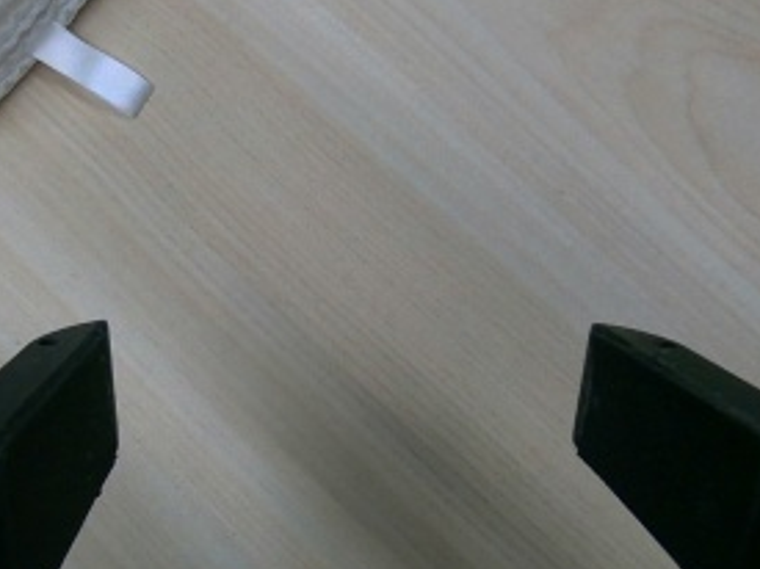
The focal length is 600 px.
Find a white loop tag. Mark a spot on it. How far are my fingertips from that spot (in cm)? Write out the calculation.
Where the fingertips would meet: at (339, 352), depth ≈ 11.2 cm
White loop tag: at (95, 70), depth ≈ 15.8 cm
Ahead = object depth − fingertip depth = 15.8 − 11.2 = 4.6 cm
Right of the fingertips ≈ -6.1 cm
Down from the fingertips ≈ -7.2 cm
Straight-line distance = √(ahead² + right² + down²) = √(4.6² + (-6.1)² + (-7.2)²) = 10.5 cm
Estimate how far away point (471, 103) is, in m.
0.150
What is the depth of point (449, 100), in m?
0.150
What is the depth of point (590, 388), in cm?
9.2
